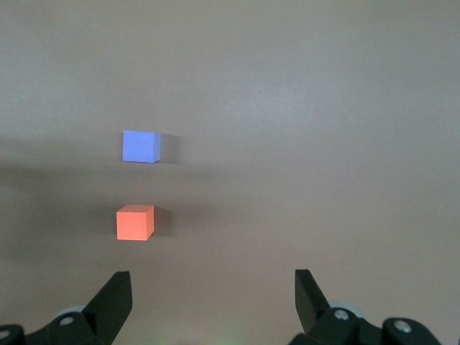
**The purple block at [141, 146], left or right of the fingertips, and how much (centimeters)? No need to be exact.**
Maybe 16 centimeters left.

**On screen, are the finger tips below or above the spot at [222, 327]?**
The finger tips appear above the spot at [222, 327] in the image.

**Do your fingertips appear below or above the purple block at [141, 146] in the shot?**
The fingertips appear below the purple block at [141, 146] in the shot.

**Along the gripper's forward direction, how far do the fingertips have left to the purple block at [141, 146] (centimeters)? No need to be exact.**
40 centimeters in the pointing direction.

